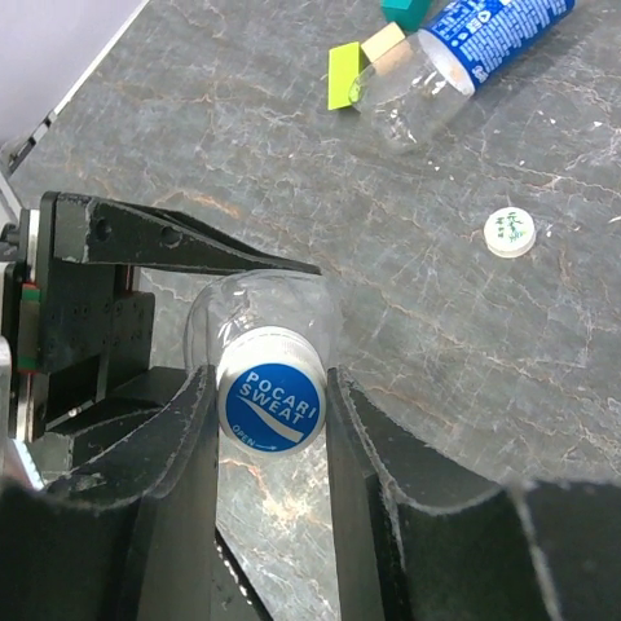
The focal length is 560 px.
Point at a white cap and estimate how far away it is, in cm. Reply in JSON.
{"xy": [271, 374], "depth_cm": 13.7}
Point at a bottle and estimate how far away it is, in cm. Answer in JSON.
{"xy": [278, 335], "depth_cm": 14.7}
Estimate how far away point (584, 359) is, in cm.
31.9
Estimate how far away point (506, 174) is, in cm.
36.8
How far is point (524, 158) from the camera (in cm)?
36.4
